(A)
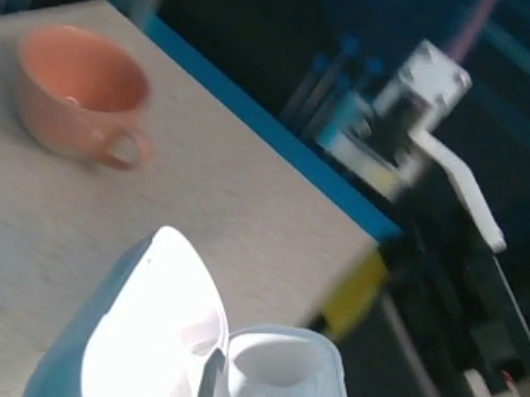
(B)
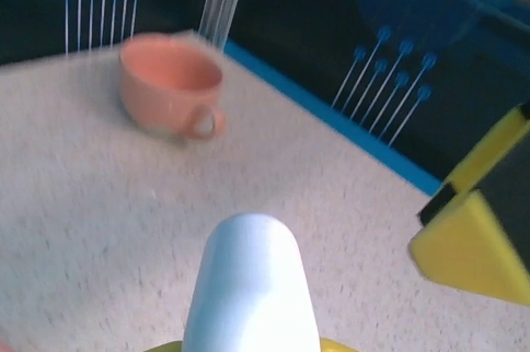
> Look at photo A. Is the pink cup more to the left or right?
left
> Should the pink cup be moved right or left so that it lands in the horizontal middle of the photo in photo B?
right
